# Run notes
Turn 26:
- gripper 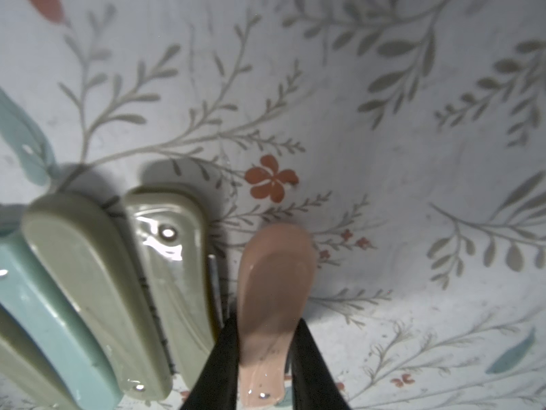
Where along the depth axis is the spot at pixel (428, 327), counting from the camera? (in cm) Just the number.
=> 10.3
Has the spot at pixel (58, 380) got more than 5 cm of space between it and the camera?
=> yes
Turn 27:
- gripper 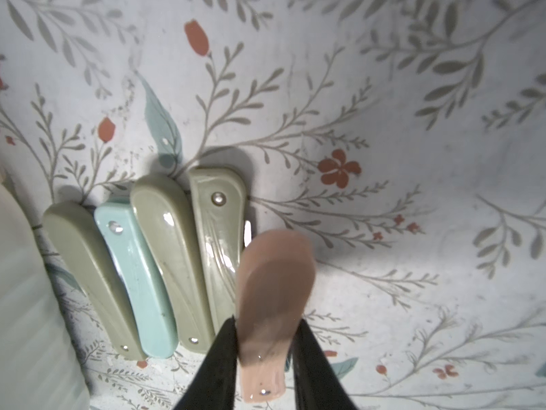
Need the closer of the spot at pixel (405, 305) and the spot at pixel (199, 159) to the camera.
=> spot at pixel (199, 159)
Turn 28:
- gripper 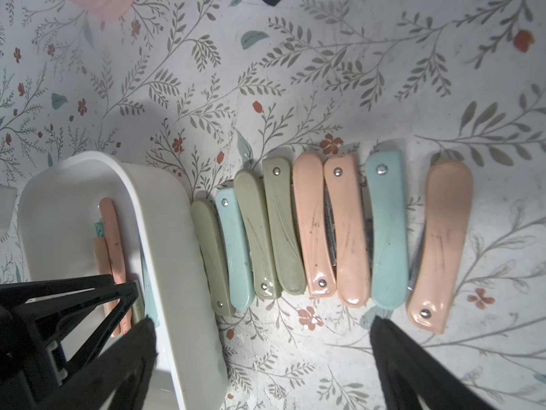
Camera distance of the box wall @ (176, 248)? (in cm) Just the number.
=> 17.8
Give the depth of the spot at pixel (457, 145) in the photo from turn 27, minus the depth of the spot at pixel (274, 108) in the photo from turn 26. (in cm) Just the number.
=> 2.0
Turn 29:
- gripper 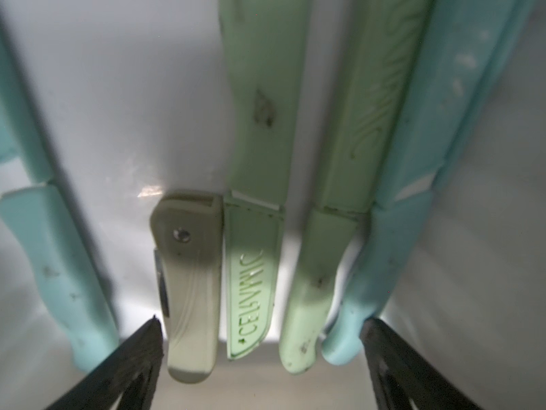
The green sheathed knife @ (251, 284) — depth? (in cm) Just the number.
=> 8.1
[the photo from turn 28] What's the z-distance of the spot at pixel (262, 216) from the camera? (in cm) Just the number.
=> 17.8
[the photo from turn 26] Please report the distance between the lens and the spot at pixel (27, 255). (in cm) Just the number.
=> 6.8
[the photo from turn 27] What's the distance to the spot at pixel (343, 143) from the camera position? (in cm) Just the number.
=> 8.3
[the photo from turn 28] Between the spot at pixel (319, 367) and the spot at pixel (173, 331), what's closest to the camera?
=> spot at pixel (173, 331)
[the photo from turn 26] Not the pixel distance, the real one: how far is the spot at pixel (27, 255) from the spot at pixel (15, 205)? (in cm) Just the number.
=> 1.5
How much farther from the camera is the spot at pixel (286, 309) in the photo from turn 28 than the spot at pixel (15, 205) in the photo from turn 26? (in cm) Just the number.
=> 12.2
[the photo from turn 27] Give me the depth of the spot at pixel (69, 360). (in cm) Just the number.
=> 14.7
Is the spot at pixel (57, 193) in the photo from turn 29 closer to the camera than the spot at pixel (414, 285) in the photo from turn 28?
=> yes
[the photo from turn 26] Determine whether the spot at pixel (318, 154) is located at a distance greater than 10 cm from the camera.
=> no
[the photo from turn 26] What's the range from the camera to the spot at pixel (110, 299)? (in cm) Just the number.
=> 7.3
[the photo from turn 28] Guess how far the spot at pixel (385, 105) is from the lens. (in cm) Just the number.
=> 14.9
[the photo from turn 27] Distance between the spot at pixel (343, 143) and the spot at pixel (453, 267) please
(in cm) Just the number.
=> 7.1
